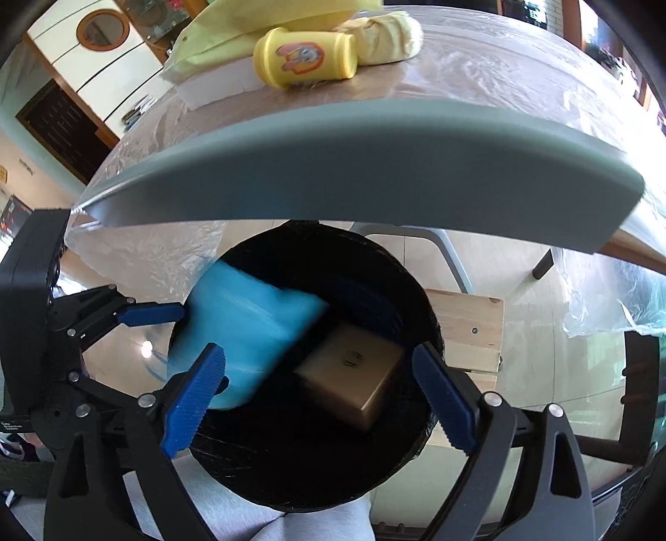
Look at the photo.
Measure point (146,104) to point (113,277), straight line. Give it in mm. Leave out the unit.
1637

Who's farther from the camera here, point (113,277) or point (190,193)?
point (113,277)

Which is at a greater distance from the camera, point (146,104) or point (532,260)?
point (146,104)

